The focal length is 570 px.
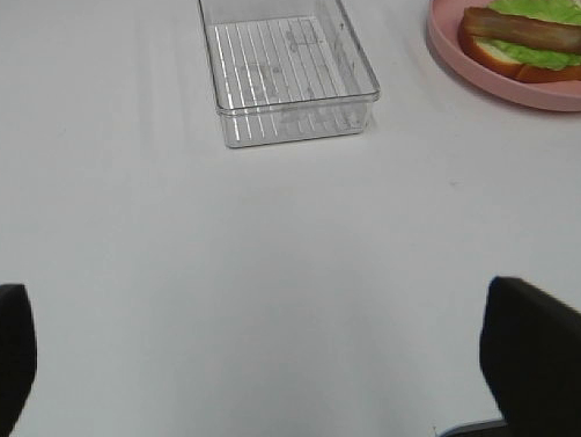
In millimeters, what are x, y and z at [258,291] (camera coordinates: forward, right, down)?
(398, -22, 50)

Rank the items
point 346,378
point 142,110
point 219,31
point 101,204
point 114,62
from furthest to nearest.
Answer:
point 219,31 → point 114,62 → point 142,110 → point 101,204 → point 346,378

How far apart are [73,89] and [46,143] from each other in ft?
0.22

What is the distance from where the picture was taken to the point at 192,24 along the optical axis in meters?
0.57

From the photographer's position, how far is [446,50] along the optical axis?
20.98 inches

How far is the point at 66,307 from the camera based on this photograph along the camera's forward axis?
382 millimetres

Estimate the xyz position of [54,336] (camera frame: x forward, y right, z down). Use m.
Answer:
(0.370, -0.152, 0.076)

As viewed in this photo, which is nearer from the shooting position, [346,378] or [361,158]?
[346,378]

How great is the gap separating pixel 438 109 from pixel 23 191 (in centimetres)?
35.7

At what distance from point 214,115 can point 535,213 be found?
0.889 feet

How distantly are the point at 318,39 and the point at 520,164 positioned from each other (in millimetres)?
225

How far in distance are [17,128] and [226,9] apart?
234mm

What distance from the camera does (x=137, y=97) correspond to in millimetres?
504

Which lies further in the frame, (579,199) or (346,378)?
(579,199)

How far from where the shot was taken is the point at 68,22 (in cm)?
56.1

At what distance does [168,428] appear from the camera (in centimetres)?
34.2

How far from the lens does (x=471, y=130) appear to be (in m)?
0.50

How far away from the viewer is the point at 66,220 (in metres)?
0.42

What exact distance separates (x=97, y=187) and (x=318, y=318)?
7.86 inches

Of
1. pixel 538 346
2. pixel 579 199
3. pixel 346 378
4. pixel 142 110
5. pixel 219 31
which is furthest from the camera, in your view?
pixel 219 31

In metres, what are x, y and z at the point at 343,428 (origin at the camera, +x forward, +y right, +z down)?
(0.349, 0.030, 0.121)

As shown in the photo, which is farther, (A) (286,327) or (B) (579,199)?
(B) (579,199)

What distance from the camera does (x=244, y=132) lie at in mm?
463
